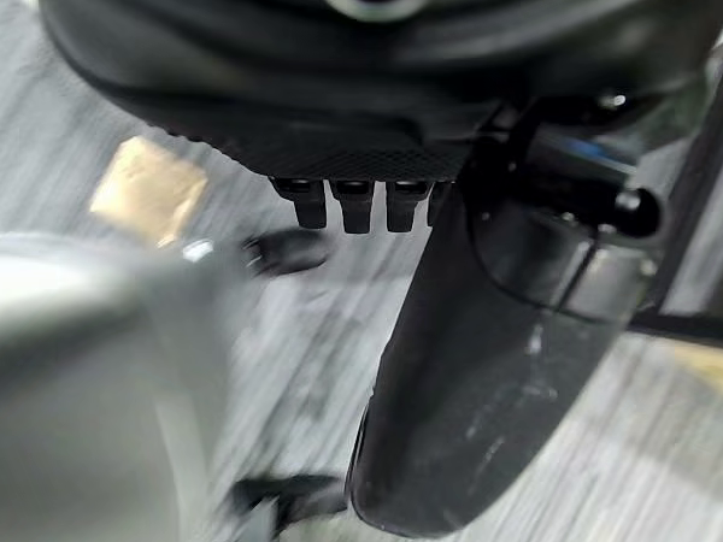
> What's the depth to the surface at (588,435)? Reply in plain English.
0.726 m, roughly.
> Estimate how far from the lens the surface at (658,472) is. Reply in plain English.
Roughly 0.761 m.
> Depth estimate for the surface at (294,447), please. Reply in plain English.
It's 0.643 m away.
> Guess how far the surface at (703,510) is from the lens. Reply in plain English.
It's about 0.790 m away.
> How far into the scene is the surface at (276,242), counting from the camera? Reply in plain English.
Looks like 0.615 m.
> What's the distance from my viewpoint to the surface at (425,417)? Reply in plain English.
I'd estimate 0.067 m.
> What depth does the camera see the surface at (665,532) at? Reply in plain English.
Maybe 0.769 m.
